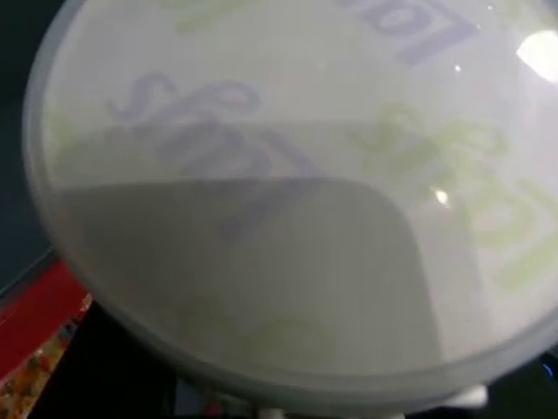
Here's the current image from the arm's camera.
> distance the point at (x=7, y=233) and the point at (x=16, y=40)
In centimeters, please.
21.7
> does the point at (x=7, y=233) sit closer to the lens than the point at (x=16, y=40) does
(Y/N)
Y
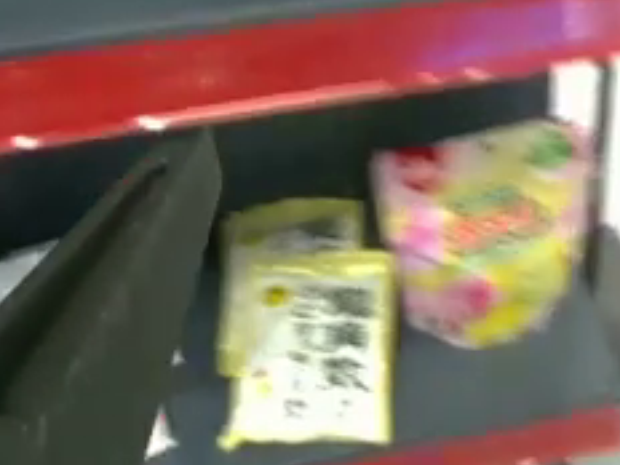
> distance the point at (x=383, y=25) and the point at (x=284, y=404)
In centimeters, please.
41.4
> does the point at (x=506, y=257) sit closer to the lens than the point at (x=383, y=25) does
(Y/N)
N
